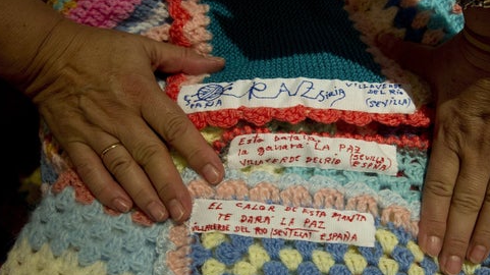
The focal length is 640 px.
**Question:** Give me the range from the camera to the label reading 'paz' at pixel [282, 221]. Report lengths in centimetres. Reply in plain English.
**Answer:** Looking through the camera, the label reading 'paz' at pixel [282, 221] is about 40.4 centimeters away.

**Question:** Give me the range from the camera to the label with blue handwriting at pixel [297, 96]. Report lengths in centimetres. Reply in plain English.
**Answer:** Looking through the camera, the label with blue handwriting at pixel [297, 96] is about 42.6 centimeters away.

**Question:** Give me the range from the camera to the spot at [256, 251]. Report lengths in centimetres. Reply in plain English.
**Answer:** Looking through the camera, the spot at [256, 251] is about 40.1 centimeters away.

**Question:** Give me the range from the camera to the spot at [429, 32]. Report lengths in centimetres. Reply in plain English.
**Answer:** Looking through the camera, the spot at [429, 32] is about 47.1 centimeters away.

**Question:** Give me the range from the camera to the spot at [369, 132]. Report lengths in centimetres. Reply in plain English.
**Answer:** Looking through the camera, the spot at [369, 132] is about 43.5 centimeters away.

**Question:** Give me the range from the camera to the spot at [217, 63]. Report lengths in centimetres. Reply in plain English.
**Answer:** Looking through the camera, the spot at [217, 63] is about 46.1 centimeters away.

